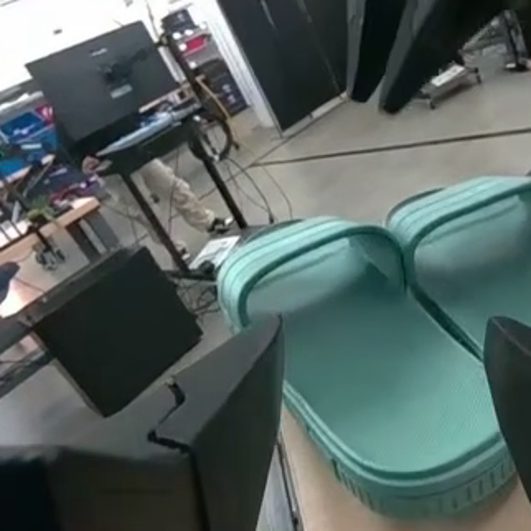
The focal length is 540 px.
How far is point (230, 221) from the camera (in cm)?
368.2
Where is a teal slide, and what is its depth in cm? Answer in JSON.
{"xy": [386, 381], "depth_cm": 24.9}
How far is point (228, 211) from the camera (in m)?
3.717
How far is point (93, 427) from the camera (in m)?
2.336
